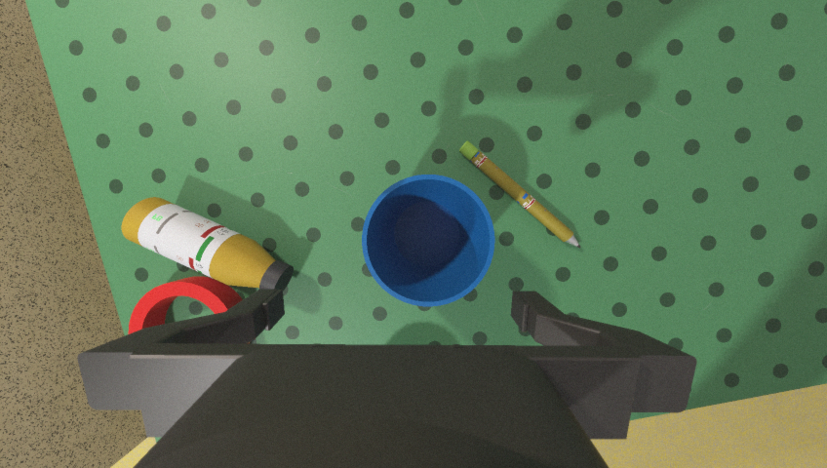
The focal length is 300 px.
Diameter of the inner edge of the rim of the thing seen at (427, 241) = 0.08 m
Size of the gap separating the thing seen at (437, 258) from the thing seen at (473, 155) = 0.04 m
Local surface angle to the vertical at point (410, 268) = 18 degrees
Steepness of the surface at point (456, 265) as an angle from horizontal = 76 degrees
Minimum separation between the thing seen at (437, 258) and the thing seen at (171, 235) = 0.08 m
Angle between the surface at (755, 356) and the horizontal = 0 degrees
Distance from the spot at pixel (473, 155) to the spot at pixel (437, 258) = 0.10 m
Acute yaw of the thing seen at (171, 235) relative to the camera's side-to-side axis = 24 degrees
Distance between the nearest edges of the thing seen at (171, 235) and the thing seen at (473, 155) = 0.18 m
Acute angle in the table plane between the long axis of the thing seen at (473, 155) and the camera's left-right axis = 41 degrees
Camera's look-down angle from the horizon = 86 degrees
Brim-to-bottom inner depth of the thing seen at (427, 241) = 0.07 m
